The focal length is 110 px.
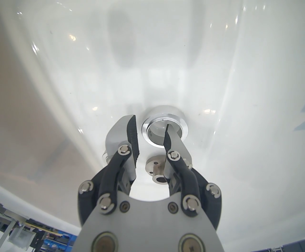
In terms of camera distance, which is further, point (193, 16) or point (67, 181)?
point (67, 181)

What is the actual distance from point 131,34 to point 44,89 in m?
0.109

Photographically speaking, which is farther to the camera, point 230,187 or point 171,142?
point 230,187

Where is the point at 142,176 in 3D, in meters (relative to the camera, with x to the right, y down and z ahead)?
(-0.012, 0.091, 0.212)

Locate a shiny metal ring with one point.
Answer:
(153, 139)

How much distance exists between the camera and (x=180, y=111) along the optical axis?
0.119 m

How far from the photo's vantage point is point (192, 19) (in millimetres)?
74

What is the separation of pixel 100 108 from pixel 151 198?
0.254 meters

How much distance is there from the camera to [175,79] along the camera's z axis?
0.329ft

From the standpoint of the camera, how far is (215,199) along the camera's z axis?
0.214 ft

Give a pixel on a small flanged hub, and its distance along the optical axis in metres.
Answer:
(154, 170), 0.170 metres

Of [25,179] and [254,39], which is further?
[25,179]

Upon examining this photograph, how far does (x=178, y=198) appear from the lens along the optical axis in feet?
0.205

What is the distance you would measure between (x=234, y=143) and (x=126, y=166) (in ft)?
0.449

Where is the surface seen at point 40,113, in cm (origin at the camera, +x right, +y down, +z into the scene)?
(-12.5, -1.6, 12.5)

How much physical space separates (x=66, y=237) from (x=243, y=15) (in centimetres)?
603.2

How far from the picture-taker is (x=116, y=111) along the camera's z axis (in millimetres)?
128

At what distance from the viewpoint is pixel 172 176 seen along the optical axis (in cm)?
8.0

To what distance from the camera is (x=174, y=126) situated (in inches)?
4.96

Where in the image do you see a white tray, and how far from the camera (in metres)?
(214, 71), 0.093 metres
